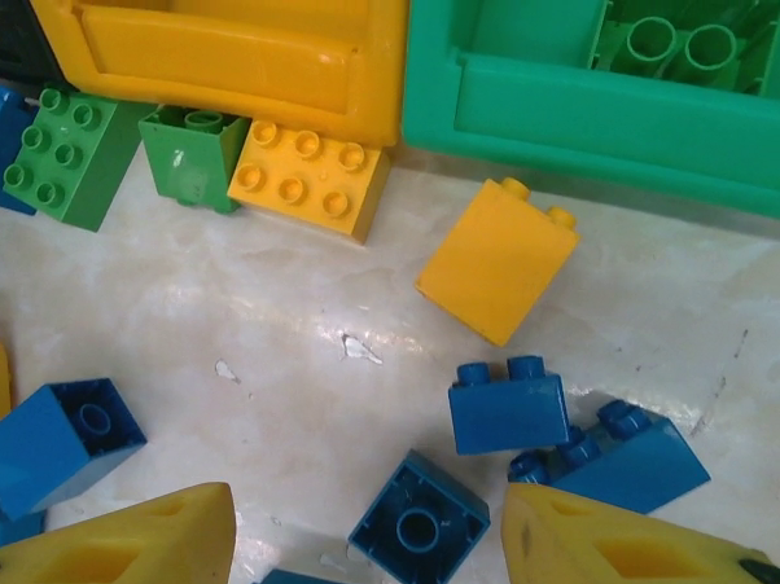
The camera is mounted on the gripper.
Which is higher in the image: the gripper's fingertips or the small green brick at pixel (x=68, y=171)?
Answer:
the small green brick at pixel (x=68, y=171)
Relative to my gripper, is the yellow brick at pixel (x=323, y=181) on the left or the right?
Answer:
left
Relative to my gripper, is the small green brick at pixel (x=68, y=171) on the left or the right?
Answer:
left
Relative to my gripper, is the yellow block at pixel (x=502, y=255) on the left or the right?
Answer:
right
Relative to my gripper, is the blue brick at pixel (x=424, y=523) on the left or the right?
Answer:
right
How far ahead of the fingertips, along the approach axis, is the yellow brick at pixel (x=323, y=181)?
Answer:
4.1 in
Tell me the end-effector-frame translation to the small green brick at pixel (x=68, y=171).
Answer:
left by 4.4 in, up by 1.5 in, forward by 5.0 in
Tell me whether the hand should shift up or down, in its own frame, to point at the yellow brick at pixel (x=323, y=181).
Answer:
up
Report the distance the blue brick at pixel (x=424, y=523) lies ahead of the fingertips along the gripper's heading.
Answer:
1.9 in
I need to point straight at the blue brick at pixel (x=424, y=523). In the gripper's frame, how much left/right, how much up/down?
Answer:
right by 0.7 in, down by 2.2 in
